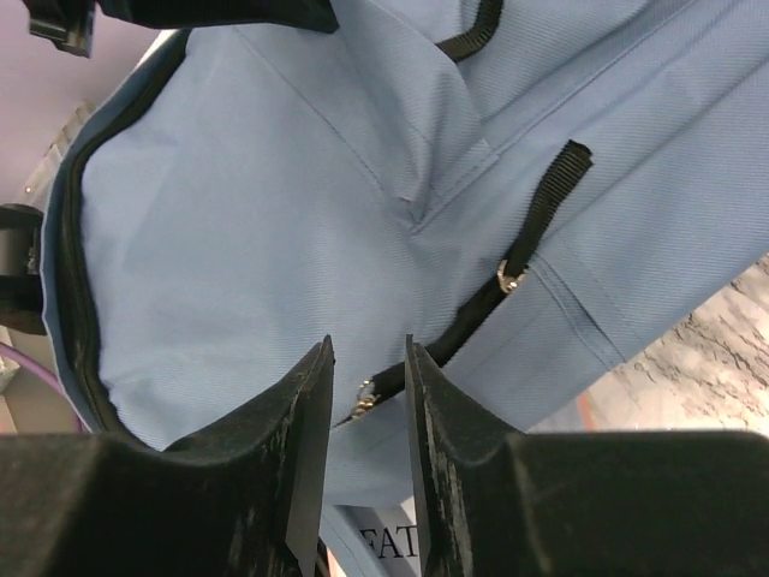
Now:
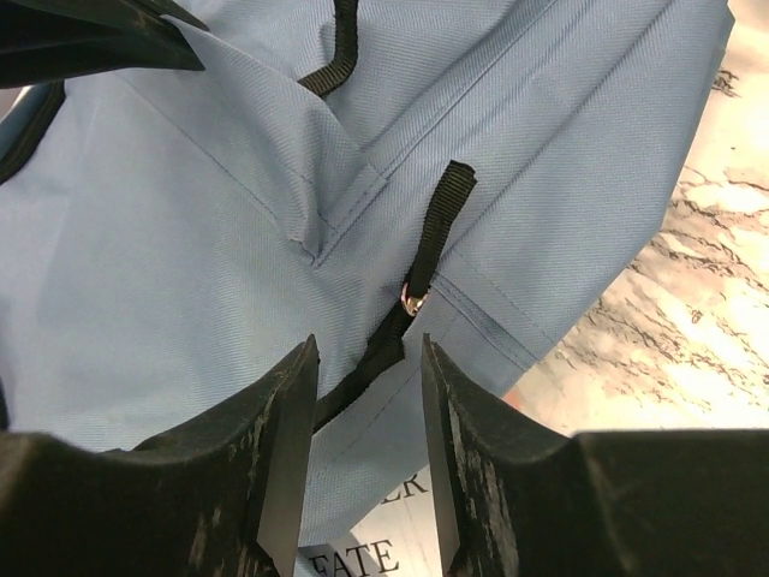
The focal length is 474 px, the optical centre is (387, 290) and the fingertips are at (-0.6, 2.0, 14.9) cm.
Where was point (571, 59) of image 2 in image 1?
[709, 56]
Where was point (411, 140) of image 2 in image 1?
[529, 120]
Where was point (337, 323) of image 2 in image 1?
[426, 291]
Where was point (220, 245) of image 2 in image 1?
[319, 203]
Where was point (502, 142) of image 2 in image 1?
[624, 131]
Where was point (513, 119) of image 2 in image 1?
[639, 110]
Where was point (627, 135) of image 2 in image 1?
[758, 141]
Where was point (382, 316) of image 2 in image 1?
[476, 289]
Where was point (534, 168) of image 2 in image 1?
[652, 163]
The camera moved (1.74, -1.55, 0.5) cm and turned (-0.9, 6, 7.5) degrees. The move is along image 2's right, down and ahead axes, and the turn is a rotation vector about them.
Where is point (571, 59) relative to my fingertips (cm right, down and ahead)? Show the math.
Match in image 1: (709, 56)
Lens distortion: small
With the camera's turn undone = (709, 56) rotated by (0.9, -6, -7.5) degrees = (612, 26)
Parallax in x = 612 − 571 = 41 px
Pixels from centre = 612 − 387 = 225 px
Depth = (focal length × move right − pixels from centre × move ahead) ÷ parallax = (474 × 1.74 − 225 × 0.5) ÷ 41 = (824.76 − 112.5) ÷ 41 = 712.26 ÷ 41 = 17.4 cm
Right of the camera = (x − centre x) × depth ÷ focal length = (571 − 387) × 17.4 ÷ 474 = 6.8 cm
Down from the camera = (y − centre y) × depth ÷ focal length = (59 − 290) × 17.4 ÷ 474 = -8.5 cm
From the fingertips = (right, down, depth) − fingertips = (6.8, -8.5, 17.4) − (-0.6, 2.0, 14.9) = (7.4, -10.5, 2.5) cm
Between the fingers? no
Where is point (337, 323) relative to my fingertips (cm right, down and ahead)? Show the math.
Match in image 1: (426, 291)
Lens distortion: small
With the camera's turn undone = (426, 291) rotated by (0.9, -6, -7.5) degrees = (376, 282)
Parallax in y = 282 − 323 = -41 px
Pixels from centre = 282 − 290 = -8 px
Depth = (focal length × move down − pixels from centre × move ahead) ÷ parallax = (474 × (-1.55) − (-8) × 0.5) ÷ (-41) = (-734.7 − (-4)) ÷ (-41) = -730.7 ÷ (-41) = 17.8 cm
Right of the camera = (x − centre x) × depth ÷ focal length = (337 − 387) × 17.8 ÷ 474 = -1.9 cm
Down from the camera = (y − centre y) × depth ÷ focal length = (323 − 290) × 17.8 ÷ 474 = 1.2 cm
From the fingertips = (right, down, depth) − fingertips = (-1.9, 1.2, 17.8) − (-0.6, 2.0, 14.9) = (-1.3, -0.8, 2.9) cm
Between the fingers? no
